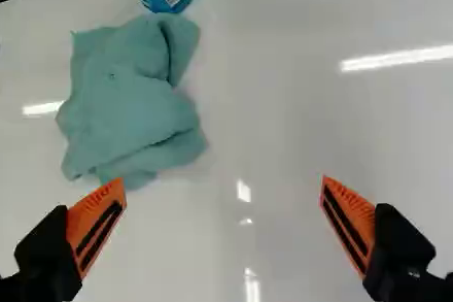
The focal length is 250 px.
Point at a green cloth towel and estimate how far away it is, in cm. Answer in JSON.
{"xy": [131, 127], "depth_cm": 28.8}
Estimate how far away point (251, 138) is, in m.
0.310
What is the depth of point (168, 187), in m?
0.319
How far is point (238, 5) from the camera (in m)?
0.347
